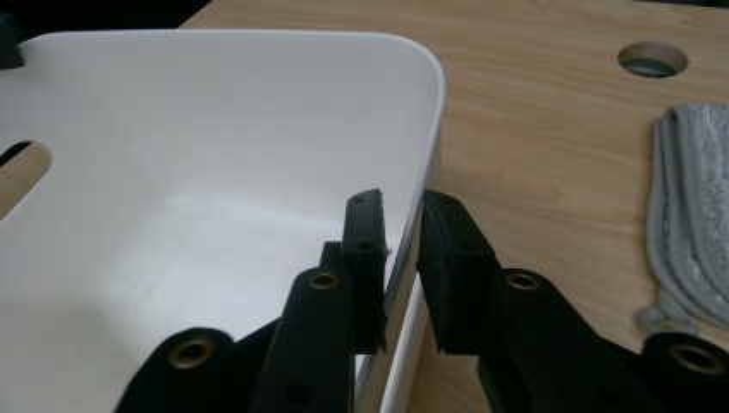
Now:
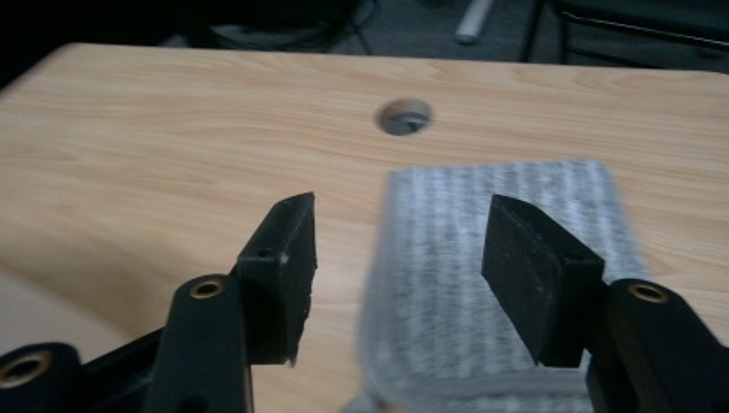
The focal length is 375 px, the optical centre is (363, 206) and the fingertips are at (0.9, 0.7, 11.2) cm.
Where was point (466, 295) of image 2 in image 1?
out of view
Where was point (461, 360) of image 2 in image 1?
out of view
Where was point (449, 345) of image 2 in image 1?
out of view
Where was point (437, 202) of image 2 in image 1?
out of view
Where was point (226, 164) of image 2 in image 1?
[454, 86]
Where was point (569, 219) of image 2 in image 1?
out of view
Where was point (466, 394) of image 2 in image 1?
out of view
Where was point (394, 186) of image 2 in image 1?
[685, 120]
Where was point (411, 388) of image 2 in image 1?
out of view
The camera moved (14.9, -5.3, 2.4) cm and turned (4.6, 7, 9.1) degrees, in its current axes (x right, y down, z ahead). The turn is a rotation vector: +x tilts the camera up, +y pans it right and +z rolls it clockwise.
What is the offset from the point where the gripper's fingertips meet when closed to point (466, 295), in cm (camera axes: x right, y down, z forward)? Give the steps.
Match in image 1: out of view, so can't triangulate
Depth ≈ 20.2 cm
Right of the camera = (x − centre x) × depth / focal length = (466 − 363) × 20.2 / 375 = 5.5 cm
Down from the camera = (y − centre y) × depth / focal length = (295 − 206) × 20.2 / 375 = 4.8 cm
Offset = (right, down, depth) − fingertips = (5.5, 4.8, 20.2) − (0.9, 0.7, 11.2) = (4.6, 4.1, 9.0) cm
Would the fingertips close on that exact spot? no
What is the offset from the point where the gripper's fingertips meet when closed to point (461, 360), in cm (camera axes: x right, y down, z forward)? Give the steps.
Match in image 1: out of view, so can't triangulate
Depth ≈ 18.4 cm
Right of the camera = (x − centre x) × depth / focal length = (461 − 363) × 18.4 / 375 = 4.8 cm
Down from the camera = (y − centre y) × depth / focal length = (360 − 206) × 18.4 / 375 = 7.6 cm
Offset = (right, down, depth) − fingertips = (4.8, 7.6, 18.4) − (0.9, 0.7, 11.2) = (3.9, 6.9, 7.2) cm
Would the fingertips close on that exact spot? no
